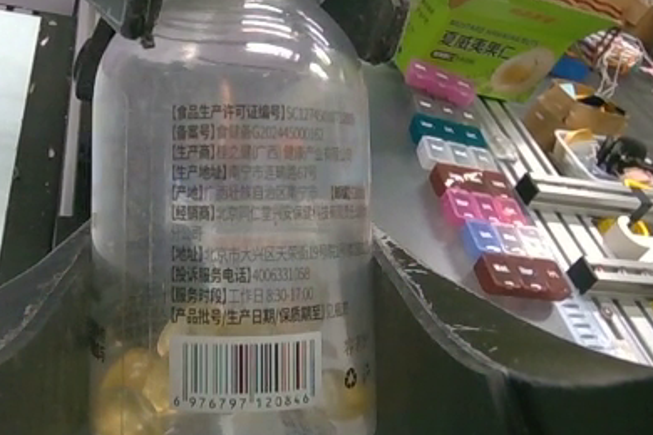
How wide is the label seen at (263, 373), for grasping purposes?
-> 1.1 cm
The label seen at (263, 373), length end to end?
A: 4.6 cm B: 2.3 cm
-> B
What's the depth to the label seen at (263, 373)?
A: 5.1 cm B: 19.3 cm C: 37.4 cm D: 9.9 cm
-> D
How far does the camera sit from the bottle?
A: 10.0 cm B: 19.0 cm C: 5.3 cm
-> A
